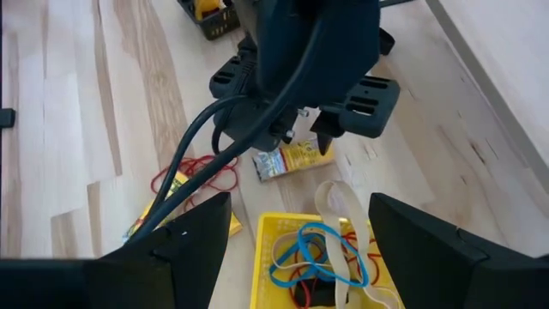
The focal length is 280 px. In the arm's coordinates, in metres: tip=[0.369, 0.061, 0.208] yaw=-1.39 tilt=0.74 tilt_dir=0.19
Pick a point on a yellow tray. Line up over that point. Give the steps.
Yellow tray: at (279, 223)
Going straight down, the gripper lands at: (286, 243)
Error right in the picture ~ -0.008 m
Error up in the picture ~ 0.018 m
Picture right, in the arm's axes = (cos(yaw), sin(yaw)) = (cos(-1.39), sin(-1.39)) = (0.180, -0.984)
Picture up, in the arm's axes = (-sin(yaw), cos(yaw)) = (0.984, 0.180)
Move = error right * picture right + error up * picture up = -0.008 * (0.180, -0.984) + 0.018 * (0.984, 0.180) = (0.016, 0.011) m
Goal = tip + move = (0.369, 0.061) + (0.016, 0.011) = (0.385, 0.072) m
Distance to move = sqrt(0.016**2 + 0.011**2) = 0.019 m
Lined up already (within 0.02 m)? 0.019 < 0.02, so yes
